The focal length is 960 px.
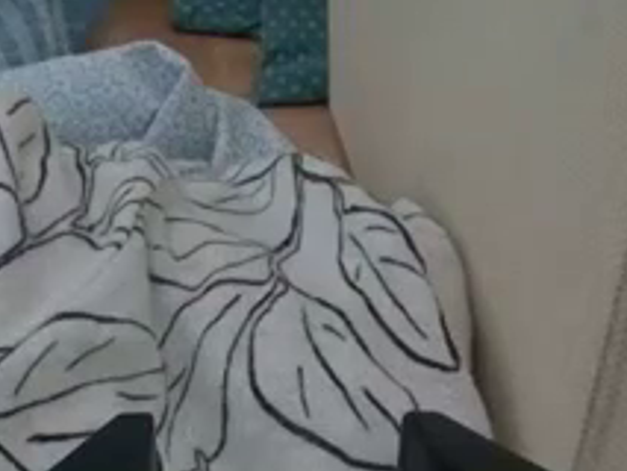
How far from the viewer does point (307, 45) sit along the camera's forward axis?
472mm

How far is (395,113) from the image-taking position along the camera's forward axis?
0.310 meters

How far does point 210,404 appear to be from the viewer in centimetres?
19.1

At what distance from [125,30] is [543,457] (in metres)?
0.396

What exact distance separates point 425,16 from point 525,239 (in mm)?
91

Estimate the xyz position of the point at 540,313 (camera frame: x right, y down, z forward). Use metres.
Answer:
(0.043, 0.015, 0.194)

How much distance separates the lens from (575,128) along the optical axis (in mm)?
177

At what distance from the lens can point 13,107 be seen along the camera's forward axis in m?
0.217

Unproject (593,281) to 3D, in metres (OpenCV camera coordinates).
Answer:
(0.047, 0.008, 0.172)

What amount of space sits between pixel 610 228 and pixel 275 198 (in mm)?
95

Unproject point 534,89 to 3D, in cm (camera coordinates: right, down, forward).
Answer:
(4.1, -2.8, 19.4)

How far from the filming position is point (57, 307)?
0.183 metres

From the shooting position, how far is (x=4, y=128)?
0.210 m

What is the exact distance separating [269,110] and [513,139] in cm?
25.2

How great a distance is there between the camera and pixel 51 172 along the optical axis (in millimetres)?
213

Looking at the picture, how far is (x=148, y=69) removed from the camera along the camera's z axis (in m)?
0.335

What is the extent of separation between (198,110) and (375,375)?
0.523 ft

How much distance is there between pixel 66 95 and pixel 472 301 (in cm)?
16.6
